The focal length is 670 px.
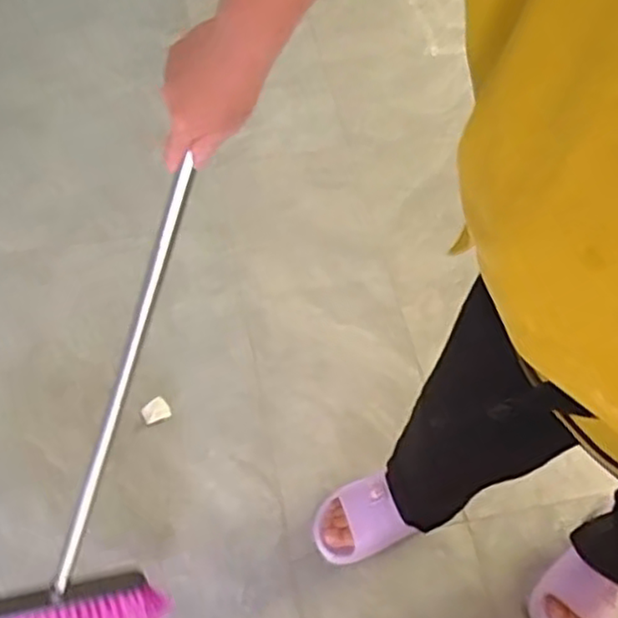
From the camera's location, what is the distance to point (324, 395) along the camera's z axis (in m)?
1.199

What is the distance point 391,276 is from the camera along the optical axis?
1291 mm

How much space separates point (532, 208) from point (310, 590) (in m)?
0.920

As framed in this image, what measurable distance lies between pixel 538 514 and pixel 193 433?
574 millimetres

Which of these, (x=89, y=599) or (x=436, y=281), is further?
(x=436, y=281)

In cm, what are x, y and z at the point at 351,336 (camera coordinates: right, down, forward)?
(7.4, 4.6, 125.2)

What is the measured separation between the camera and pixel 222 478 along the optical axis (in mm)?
1115

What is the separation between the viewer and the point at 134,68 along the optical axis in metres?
1.466

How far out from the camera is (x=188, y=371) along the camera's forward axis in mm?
1170

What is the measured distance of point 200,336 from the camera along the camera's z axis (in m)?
1.191

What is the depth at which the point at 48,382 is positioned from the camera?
3.903 ft

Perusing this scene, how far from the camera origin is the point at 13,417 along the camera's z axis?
1.148 m

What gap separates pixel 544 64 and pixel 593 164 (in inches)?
1.60

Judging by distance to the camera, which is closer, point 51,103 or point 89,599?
point 89,599

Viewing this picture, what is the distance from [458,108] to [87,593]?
1050 millimetres

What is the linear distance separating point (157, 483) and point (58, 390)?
0.836 feet

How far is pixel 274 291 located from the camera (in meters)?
1.260

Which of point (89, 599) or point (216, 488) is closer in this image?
point (89, 599)

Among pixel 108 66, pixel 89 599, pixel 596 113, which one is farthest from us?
pixel 108 66

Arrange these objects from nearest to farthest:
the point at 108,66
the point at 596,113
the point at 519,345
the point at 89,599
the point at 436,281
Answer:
the point at 596,113, the point at 519,345, the point at 89,599, the point at 436,281, the point at 108,66

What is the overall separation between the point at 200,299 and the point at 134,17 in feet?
2.530

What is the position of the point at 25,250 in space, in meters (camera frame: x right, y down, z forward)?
(-0.568, -0.120, 1.301)

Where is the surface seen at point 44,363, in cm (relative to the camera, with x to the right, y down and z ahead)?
(-48.4, 9.7, 120.5)
